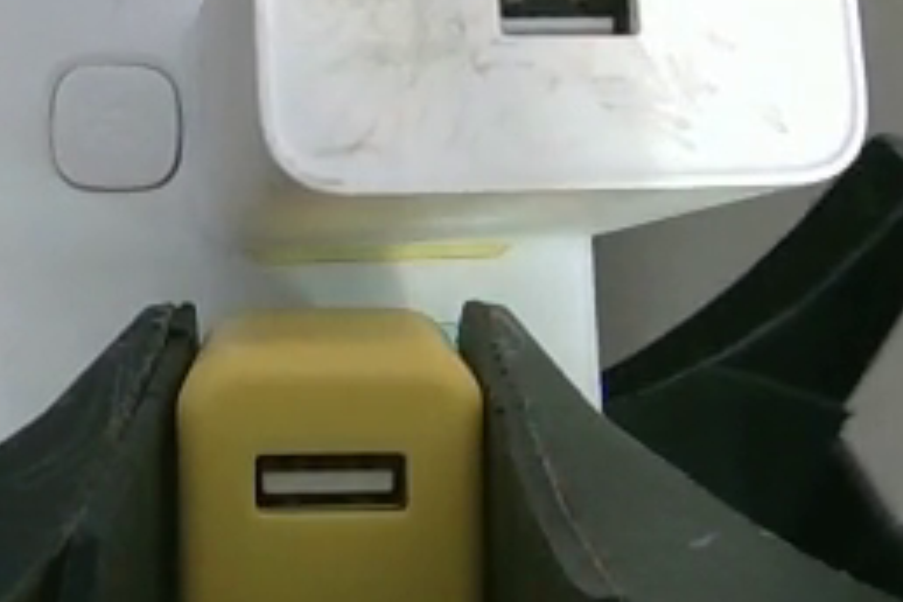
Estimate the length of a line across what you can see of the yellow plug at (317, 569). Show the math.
Physical size ~ 2.4 cm
Edges: (183, 571), (481, 568)
Size in pixels = sqrt((481 - 183)**2 + (571 - 568)**2) = 298 px
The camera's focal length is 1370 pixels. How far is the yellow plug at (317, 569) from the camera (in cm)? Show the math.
Depth = focal length * physical size / size in pixels = 1370 * 2.4 / 298 = 11.0 cm
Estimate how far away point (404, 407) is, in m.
0.110
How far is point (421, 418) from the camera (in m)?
0.110
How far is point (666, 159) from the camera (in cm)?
11.4
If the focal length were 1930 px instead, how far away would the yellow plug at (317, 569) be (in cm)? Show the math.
Depth = focal length * physical size / size in pixels = 1930 * 2.4 / 298 = 15.5 cm
